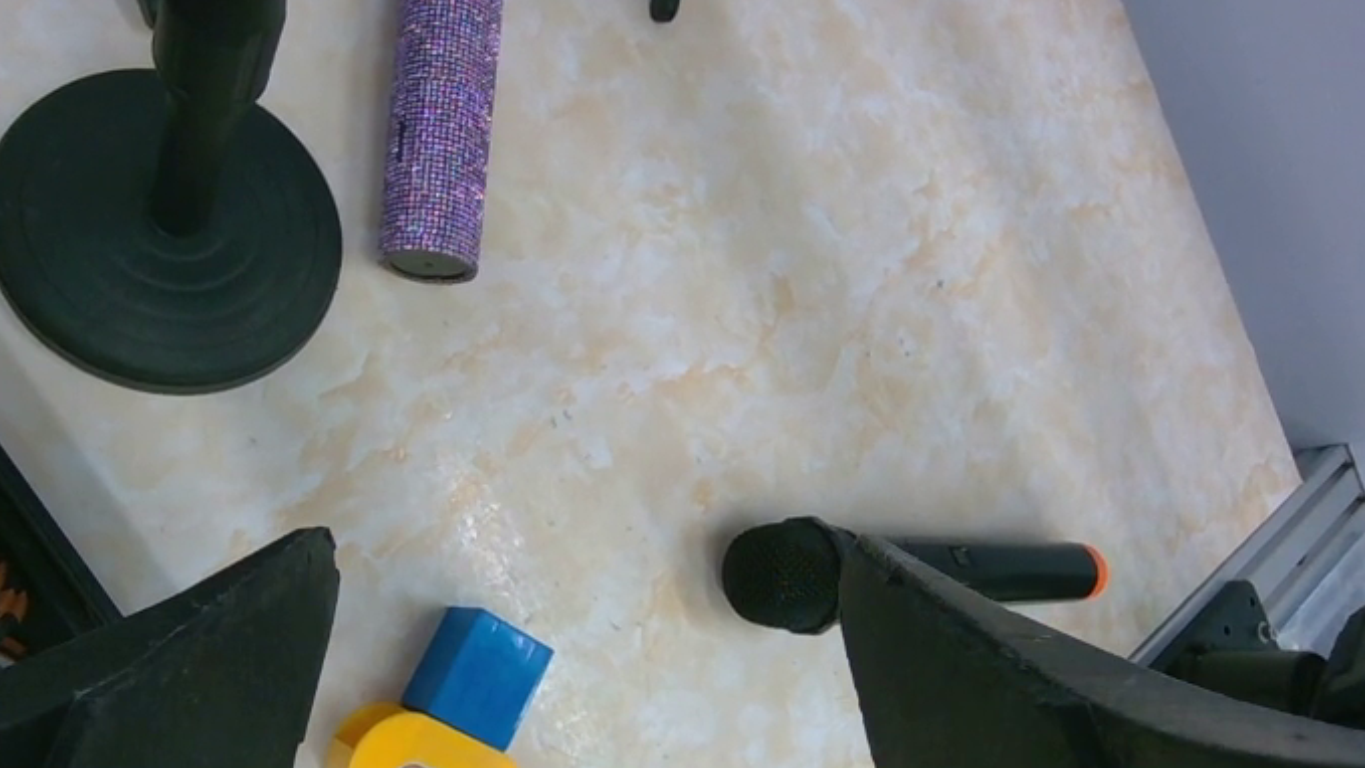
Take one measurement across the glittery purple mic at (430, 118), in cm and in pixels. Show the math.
True size: about 3.6 cm
Edges: (390, 114), (490, 124)
Apparent size = sqrt((490 - 390)^2 + (124 - 114)^2) = 100 px
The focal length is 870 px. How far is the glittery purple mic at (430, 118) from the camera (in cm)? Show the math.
Distance from the camera = focal length * true size / apparent size = 870 * 3.6 / 100 = 31.3 cm
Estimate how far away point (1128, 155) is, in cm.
60.2
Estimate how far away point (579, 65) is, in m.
0.389
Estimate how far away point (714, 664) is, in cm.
37.4
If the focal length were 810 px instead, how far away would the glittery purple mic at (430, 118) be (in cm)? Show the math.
Distance from the camera = focal length * true size / apparent size = 810 * 3.6 / 100 = 29.2 cm
